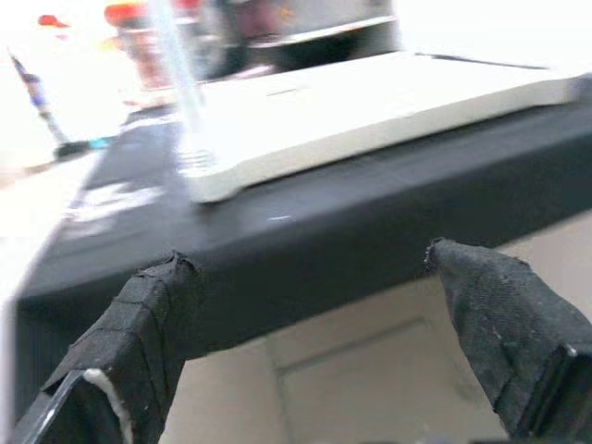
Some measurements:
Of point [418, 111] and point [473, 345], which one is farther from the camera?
point [418, 111]

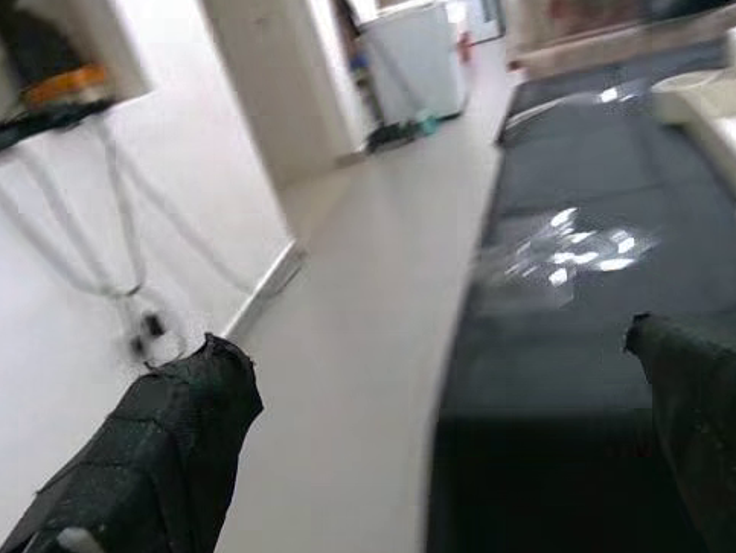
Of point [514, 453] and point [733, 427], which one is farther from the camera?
point [514, 453]

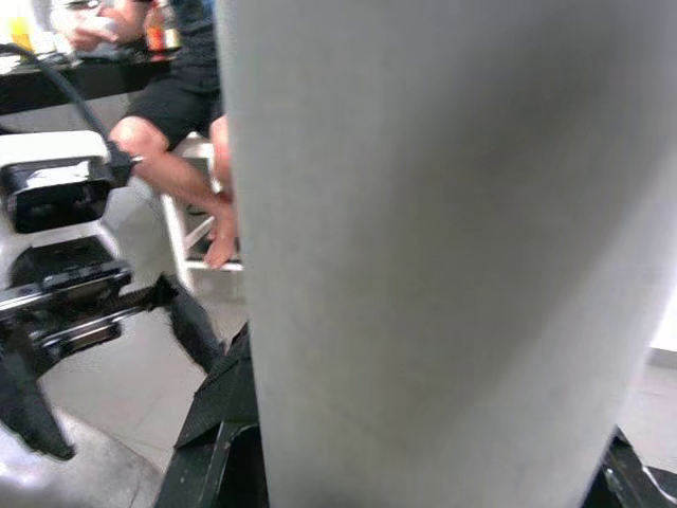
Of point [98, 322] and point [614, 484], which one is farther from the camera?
point [98, 322]

